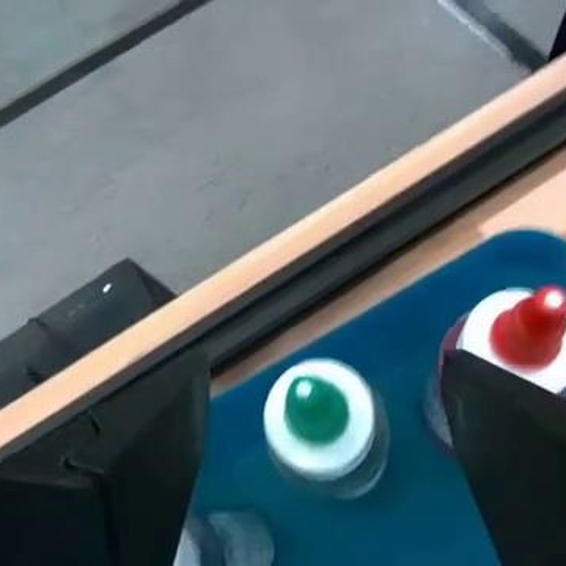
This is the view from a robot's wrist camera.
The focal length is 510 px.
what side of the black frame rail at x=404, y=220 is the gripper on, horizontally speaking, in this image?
left
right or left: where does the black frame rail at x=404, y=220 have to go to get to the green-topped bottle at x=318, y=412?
left
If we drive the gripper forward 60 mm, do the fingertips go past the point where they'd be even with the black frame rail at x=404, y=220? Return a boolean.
false
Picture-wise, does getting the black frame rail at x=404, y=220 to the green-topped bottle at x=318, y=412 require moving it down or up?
down
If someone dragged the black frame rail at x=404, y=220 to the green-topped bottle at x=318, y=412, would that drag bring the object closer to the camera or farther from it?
closer
